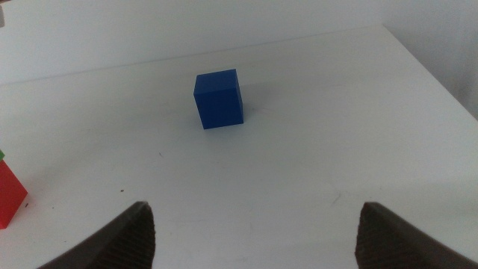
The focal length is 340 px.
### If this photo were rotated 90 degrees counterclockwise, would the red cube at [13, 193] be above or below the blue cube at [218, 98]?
below

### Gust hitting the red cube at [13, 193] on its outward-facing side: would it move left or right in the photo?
right

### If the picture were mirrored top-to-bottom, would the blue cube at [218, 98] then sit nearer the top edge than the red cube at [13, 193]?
no

